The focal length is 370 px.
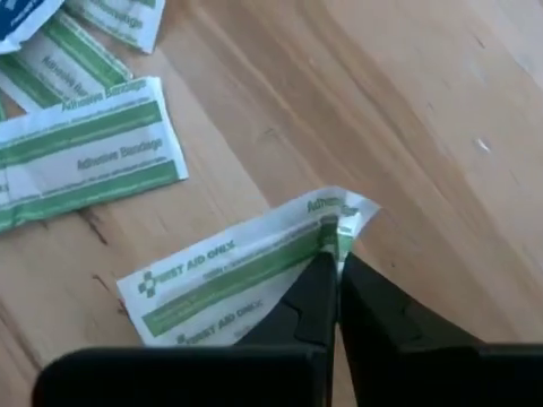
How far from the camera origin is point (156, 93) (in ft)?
0.373

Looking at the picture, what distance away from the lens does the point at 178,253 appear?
11.0 cm

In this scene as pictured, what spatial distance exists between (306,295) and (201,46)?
0.269 ft

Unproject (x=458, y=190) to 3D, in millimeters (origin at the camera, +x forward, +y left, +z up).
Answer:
(98, -53, 4)

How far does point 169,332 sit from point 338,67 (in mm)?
92

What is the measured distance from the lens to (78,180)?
116 mm

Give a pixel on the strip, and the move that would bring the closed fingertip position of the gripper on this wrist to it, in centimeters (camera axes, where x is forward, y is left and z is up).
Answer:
(186, 296), offset (0.1, 4.5, -0.9)

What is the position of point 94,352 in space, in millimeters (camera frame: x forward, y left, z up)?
(36, 17, -14)

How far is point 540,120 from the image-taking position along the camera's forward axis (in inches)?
3.77

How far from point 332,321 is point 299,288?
0.55 inches

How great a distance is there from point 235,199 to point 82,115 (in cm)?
5.4

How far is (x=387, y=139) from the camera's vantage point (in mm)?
102

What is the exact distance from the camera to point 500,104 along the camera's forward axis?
98 millimetres

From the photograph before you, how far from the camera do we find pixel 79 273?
0.115 m

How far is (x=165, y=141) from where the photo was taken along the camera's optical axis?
4.43 inches
